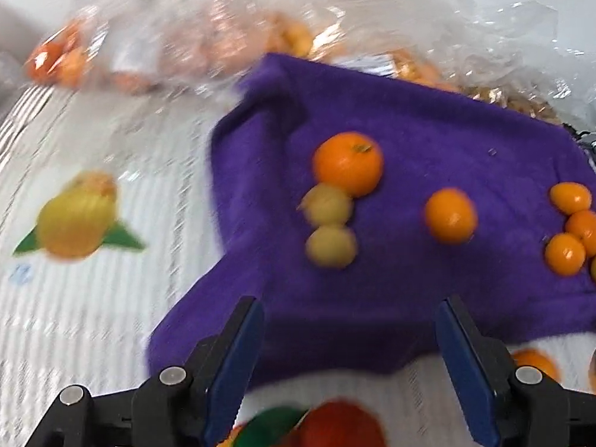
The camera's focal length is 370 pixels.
Tell me how wide the lone orange is. -> around 35mm
